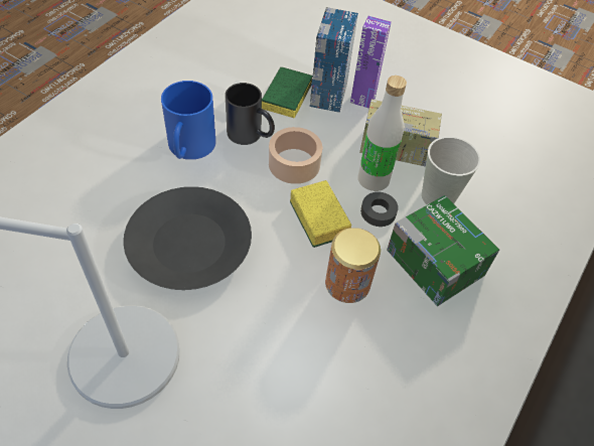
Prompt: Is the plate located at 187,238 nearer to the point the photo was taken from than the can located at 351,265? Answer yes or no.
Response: no

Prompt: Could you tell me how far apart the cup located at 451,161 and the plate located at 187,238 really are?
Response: 48.1 centimetres

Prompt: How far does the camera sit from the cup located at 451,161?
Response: 109.6 centimetres

